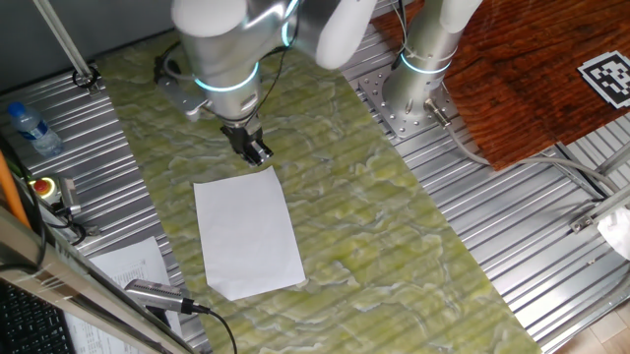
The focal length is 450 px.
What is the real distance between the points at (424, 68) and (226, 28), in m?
0.63
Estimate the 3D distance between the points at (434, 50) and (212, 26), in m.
0.61
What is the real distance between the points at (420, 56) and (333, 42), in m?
0.51
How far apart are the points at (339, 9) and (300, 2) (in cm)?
5.5
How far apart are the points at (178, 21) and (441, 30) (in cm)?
60.6
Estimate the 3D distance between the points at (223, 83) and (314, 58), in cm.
13.5
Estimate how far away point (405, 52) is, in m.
1.08
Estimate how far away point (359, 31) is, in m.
0.63
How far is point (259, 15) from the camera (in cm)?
59.2
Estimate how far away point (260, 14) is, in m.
0.59
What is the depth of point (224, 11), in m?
0.55
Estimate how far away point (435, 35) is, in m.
0.98
